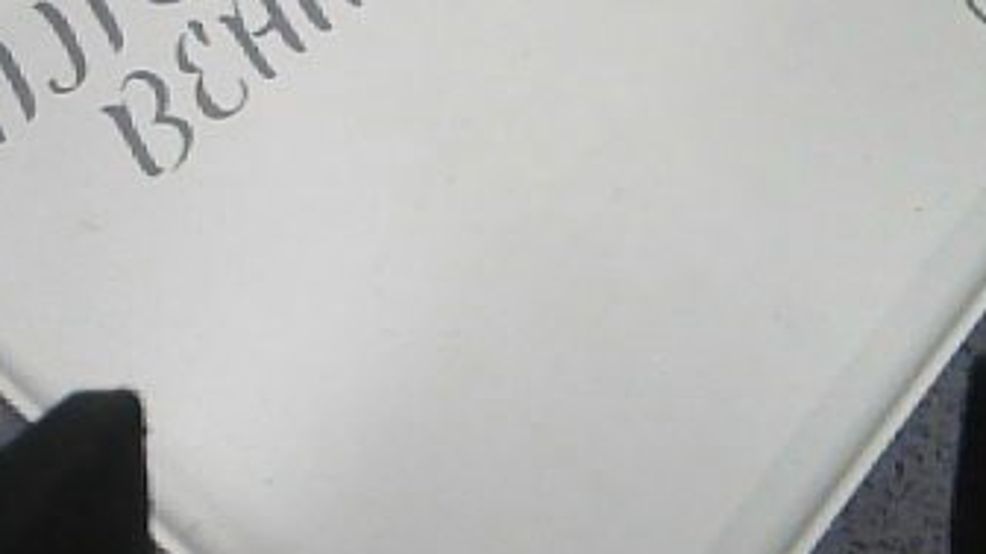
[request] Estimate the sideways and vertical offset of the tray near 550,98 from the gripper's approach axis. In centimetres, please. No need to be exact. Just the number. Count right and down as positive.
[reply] 1, 7
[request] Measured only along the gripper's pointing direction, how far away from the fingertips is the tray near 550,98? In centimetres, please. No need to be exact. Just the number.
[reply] 26
